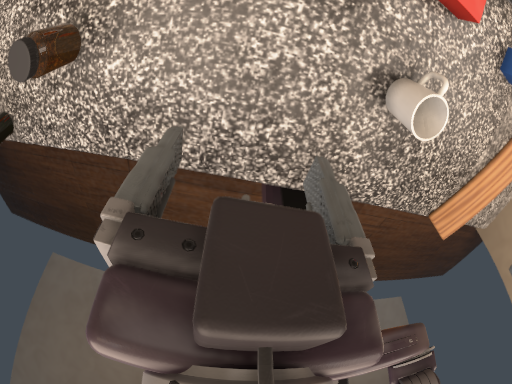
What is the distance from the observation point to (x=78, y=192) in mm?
1695

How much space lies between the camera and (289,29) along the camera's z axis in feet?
0.83

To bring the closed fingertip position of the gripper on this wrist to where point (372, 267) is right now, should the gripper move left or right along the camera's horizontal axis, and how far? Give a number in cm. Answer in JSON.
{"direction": "right", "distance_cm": 6.1}

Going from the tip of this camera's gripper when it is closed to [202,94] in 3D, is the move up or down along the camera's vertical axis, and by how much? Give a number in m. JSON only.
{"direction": "up", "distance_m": 0.131}

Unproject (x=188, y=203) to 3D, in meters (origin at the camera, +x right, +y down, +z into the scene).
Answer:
(-0.562, 0.096, 1.775)

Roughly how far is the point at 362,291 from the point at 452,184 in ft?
2.10

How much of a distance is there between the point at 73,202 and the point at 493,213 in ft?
10.62

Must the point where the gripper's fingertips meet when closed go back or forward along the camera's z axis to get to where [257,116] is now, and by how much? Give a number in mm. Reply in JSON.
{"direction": "forward", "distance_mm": 195}

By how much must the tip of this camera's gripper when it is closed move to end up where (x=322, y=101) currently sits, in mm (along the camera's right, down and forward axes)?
(115, -123, 174)

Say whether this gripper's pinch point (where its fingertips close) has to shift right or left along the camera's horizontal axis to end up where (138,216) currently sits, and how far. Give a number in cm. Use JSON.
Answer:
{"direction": "left", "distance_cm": 3.5}

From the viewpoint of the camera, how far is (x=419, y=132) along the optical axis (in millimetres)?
282

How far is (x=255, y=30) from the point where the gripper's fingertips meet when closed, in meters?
0.23

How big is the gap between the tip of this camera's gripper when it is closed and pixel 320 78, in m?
0.24

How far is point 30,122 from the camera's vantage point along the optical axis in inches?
12.32

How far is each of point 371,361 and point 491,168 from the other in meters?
0.74

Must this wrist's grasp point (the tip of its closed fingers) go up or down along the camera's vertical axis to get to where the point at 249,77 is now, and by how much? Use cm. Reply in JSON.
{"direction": "up", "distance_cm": 15.0}

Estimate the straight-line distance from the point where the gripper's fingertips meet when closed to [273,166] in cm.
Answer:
26.9

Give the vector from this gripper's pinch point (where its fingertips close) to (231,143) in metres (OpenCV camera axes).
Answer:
(-0.038, -0.061, 0.231)

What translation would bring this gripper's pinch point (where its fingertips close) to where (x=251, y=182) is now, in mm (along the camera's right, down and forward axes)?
(-27, -45, 1466)

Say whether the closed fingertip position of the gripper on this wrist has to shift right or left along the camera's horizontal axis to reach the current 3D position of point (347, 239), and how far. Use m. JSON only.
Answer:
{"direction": "right", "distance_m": 0.051}
